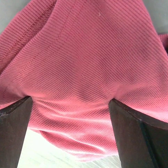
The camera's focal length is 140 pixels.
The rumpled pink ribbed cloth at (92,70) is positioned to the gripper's right.
